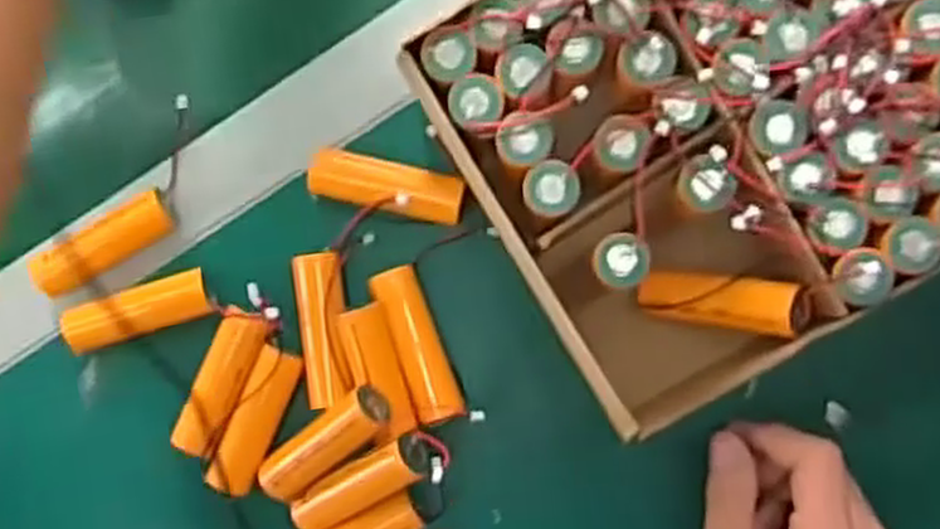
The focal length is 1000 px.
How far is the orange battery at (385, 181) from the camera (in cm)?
46.2
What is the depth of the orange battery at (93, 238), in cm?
46.3
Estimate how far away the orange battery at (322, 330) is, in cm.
46.1
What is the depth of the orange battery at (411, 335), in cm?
45.9
